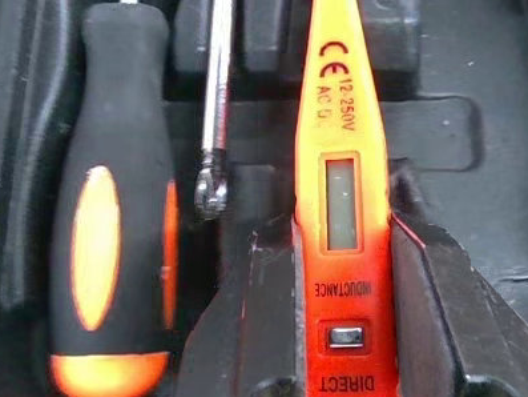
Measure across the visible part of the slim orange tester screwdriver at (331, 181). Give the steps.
Physical size: about 1.6 cm
Endpoints: (295, 183), (387, 179)
Size in the image = sqrt((387 - 295)^2 + (183 - 179)^2) = 92 px
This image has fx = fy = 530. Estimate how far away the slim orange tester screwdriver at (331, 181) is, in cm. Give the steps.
Distance from the camera = focal length * physical size / size in the image = 530 * 1.6 / 92 = 9.2 cm
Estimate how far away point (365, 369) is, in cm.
8.7
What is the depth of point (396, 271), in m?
0.086
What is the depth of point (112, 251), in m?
0.099
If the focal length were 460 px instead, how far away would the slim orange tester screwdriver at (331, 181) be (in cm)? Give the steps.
Distance from the camera = focal length * physical size / size in the image = 460 * 1.6 / 92 = 8.0 cm
